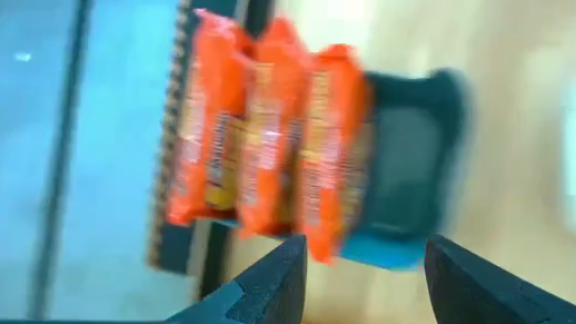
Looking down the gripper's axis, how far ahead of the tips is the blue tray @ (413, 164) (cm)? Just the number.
21.0
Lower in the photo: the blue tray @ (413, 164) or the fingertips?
the fingertips
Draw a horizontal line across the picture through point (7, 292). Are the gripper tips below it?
no
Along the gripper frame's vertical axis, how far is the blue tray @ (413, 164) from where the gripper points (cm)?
down: 3.6
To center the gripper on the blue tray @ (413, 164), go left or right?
right
